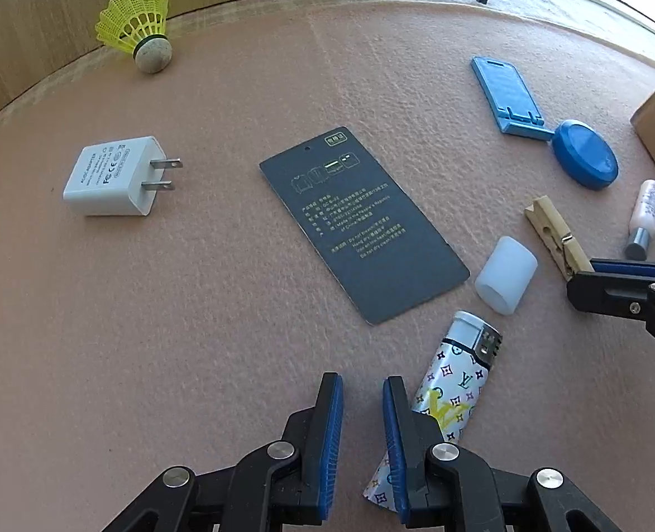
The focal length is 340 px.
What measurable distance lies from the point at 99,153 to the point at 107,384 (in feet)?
0.381

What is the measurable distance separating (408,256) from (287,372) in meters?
0.073

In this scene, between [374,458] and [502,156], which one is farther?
[502,156]

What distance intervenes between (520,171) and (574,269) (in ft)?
0.220

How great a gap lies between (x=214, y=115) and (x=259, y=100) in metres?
0.028

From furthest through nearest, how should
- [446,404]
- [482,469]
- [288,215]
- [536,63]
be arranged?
[536,63]
[288,215]
[446,404]
[482,469]

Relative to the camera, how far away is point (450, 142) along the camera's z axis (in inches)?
6.98

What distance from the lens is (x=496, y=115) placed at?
0.186 metres

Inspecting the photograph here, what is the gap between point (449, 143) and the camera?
177 mm

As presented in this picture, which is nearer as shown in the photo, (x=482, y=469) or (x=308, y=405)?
(x=482, y=469)

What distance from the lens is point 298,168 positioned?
167 millimetres

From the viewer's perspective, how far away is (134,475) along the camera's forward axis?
0.379 feet

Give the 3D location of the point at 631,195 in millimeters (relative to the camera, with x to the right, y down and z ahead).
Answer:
(216, -57, 172)

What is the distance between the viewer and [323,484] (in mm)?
66

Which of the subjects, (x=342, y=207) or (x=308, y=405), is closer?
(x=308, y=405)

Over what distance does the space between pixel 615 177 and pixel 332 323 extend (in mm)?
205

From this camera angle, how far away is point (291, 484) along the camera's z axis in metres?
0.067

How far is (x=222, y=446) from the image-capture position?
0.122 m

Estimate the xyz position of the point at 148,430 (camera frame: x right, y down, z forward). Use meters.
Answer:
(-0.080, 0.069, 0.124)

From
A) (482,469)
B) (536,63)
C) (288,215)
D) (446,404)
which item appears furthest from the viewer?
(536,63)

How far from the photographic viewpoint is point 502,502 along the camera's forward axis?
0.181ft

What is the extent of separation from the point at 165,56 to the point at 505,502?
0.293 m

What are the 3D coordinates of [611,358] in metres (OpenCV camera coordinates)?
(0.152, 0.048, 0.133)
